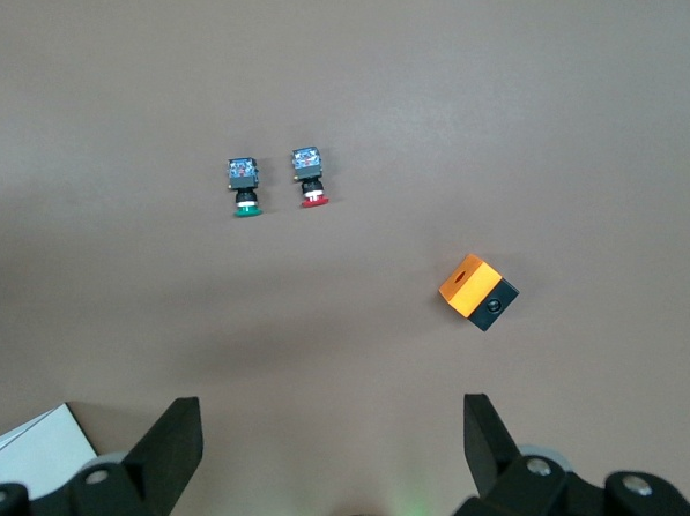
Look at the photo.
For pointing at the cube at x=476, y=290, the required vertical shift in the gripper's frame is down.
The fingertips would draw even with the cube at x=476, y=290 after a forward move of 41 cm.
